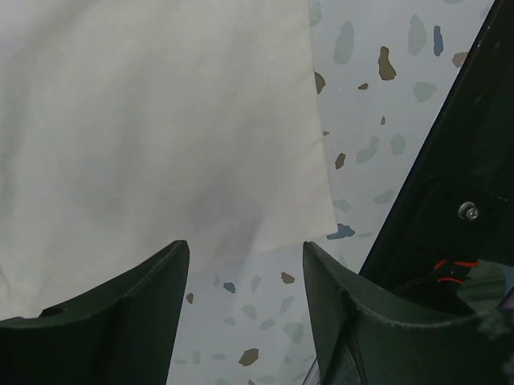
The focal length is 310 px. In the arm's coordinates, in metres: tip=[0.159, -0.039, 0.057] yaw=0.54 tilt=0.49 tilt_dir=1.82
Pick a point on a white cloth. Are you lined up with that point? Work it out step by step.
White cloth: at (159, 120)
Where the gripper would land: (235, 204)
Error right in the picture ≈ -0.040 m
Error up in the picture ≈ 0.052 m
Picture right, in the arm's axes = (cos(yaw), sin(yaw)) = (cos(0.54), sin(0.54)) = (0.858, 0.514)
Picture up, in the arm's axes = (-sin(yaw), cos(yaw)) = (-0.514, 0.858)
Move = error right * picture right + error up * picture up = -0.040 * (0.858, 0.514) + 0.052 * (-0.514, 0.858) = (-0.061, 0.024) m
Target = tip + move = (0.159, -0.039) + (-0.061, 0.024) = (0.098, -0.015) m
Length of the move = sqrt((-0.061)^2 + 0.024^2) = 0.066 m
Lined up (within 0.02 m)? 0.066 >= 0.02, so no
